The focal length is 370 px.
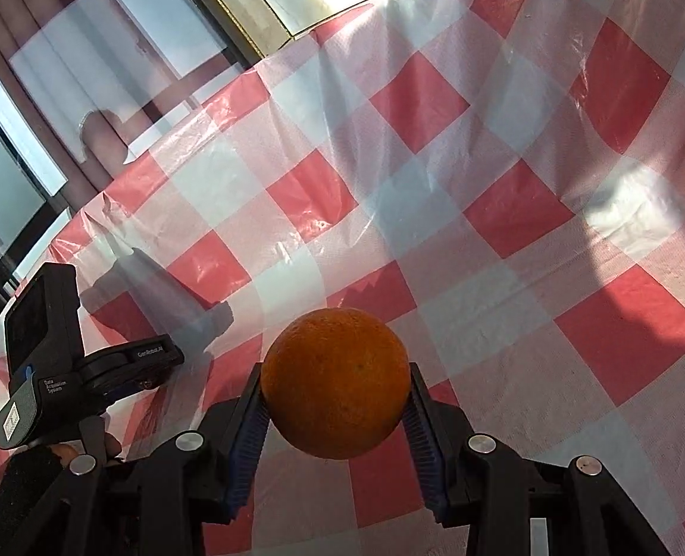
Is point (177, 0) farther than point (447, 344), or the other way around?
point (177, 0)

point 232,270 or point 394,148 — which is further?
point 232,270

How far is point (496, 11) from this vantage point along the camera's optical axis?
177 mm

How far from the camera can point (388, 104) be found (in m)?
0.241

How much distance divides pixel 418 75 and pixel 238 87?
13.0 cm

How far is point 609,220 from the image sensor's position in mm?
162

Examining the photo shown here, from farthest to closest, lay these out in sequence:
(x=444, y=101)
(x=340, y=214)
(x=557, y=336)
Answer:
(x=340, y=214)
(x=444, y=101)
(x=557, y=336)

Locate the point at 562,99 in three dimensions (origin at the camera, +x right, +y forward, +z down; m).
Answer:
(0.126, 0.164, -0.103)

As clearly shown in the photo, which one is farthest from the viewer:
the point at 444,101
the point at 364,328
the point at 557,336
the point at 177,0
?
the point at 177,0

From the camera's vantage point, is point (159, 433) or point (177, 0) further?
point (177, 0)

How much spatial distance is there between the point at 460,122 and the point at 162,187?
0.755ft

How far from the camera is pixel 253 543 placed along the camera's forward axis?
137 millimetres

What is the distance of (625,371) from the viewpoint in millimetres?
109

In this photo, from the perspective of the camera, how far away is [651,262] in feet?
0.429

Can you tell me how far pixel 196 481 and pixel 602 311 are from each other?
0.165 m

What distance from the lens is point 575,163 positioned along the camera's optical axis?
0.173m

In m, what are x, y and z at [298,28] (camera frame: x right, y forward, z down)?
(-0.046, 0.330, -0.270)

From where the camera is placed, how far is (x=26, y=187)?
111.6 centimetres

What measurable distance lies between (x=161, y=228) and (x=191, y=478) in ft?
0.835

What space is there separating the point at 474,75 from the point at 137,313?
336 mm

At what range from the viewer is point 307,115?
250 millimetres

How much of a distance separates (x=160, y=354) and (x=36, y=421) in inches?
4.32

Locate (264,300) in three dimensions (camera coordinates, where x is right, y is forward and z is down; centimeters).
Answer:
(-6.3, 29.5, 1.8)
